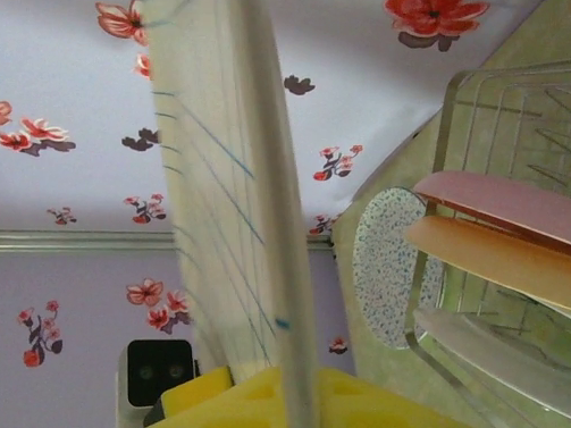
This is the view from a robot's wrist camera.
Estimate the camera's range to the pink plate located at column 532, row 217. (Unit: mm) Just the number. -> 268
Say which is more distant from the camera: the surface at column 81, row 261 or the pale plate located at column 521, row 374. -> surface at column 81, row 261
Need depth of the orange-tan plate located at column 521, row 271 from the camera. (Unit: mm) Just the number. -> 274
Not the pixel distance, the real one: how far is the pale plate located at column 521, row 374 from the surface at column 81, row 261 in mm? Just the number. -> 785
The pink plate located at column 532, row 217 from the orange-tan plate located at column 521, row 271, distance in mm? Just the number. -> 35
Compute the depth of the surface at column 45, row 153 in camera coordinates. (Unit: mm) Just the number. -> 634
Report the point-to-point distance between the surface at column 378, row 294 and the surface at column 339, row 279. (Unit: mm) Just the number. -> 182
